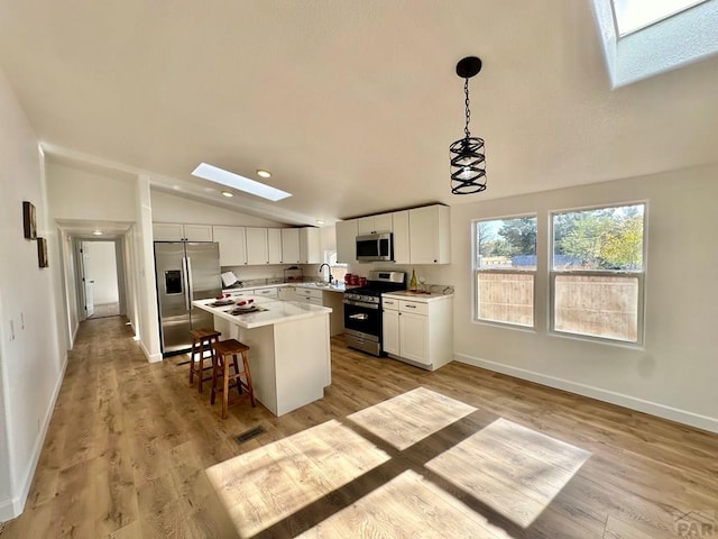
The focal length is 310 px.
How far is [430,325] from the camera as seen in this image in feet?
12.6

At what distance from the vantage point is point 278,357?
288 centimetres

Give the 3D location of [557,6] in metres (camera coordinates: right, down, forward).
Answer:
(0.91, -1.21, 1.42)

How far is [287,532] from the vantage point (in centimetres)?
166

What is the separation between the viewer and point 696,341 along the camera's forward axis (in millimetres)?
2514

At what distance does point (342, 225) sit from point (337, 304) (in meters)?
1.51

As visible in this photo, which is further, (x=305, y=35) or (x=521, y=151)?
(x=521, y=151)

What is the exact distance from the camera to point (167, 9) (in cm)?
156

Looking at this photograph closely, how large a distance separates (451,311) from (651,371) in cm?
202

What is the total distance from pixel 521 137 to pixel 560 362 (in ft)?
7.74

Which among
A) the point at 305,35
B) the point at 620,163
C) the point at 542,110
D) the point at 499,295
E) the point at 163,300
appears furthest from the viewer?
the point at 163,300

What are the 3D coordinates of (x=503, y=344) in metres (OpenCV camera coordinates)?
(1.74, 0.90, 3.74)

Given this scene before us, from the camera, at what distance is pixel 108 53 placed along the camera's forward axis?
6.24 feet

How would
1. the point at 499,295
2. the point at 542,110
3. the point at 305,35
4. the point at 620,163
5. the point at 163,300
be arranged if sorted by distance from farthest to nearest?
the point at 163,300 > the point at 499,295 > the point at 620,163 > the point at 542,110 > the point at 305,35

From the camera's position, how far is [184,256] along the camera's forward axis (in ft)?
15.7

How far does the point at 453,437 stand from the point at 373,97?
8.71 feet

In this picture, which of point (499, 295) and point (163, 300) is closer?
point (499, 295)

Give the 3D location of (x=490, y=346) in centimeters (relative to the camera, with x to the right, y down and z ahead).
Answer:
(165, 96, 387)

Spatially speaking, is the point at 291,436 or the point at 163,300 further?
the point at 163,300

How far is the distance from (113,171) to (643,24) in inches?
217

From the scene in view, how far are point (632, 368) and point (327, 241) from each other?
16.2 ft

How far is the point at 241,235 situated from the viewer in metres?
5.90

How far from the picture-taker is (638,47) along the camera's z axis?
171 centimetres
